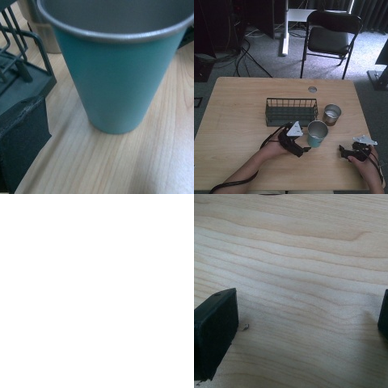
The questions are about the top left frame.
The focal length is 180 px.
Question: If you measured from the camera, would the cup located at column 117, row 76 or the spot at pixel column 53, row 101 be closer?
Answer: the cup located at column 117, row 76

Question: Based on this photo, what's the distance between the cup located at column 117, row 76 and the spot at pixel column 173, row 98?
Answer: 121mm

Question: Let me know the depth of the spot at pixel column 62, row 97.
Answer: 197mm

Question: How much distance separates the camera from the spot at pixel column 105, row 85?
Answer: 98mm

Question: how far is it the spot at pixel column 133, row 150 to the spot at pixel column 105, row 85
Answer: 84mm

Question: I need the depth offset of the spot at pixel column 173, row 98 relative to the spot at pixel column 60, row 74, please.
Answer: -33mm

